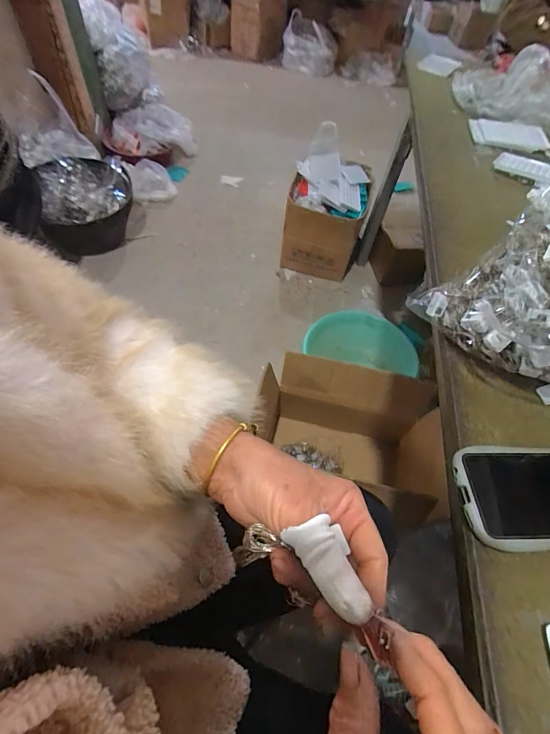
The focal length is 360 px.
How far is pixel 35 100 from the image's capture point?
1.398 meters

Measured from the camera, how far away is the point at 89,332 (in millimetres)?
267

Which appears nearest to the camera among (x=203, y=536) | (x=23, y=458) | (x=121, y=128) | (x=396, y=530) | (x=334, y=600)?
(x=23, y=458)

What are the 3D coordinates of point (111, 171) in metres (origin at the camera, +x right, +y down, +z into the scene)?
(-0.603, -0.723, 1.317)

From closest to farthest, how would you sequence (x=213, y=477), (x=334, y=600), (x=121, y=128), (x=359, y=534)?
(x=334, y=600), (x=359, y=534), (x=213, y=477), (x=121, y=128)

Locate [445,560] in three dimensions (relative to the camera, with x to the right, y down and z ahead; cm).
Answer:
(35.9, 40.7, 74.8)

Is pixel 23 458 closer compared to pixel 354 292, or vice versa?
pixel 23 458

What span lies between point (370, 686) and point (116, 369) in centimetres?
24.3

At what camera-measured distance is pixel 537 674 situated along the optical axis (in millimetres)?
249

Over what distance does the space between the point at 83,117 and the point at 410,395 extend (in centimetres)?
182.7

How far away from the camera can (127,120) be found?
1768 millimetres

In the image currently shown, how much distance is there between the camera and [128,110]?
5.765 feet

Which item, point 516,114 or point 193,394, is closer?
point 193,394

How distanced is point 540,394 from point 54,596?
453 millimetres

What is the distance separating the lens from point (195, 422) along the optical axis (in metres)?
0.254

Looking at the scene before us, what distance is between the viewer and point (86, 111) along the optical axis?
1.560 meters

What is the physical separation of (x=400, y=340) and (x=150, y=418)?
114.3 centimetres

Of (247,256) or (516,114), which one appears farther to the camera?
(247,256)

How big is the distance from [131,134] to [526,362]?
2.092m

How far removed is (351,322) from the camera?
4.111 feet

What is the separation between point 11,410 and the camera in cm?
14.8

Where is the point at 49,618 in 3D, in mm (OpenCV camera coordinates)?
(-103, 114, 162)

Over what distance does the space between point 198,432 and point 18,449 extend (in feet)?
0.385
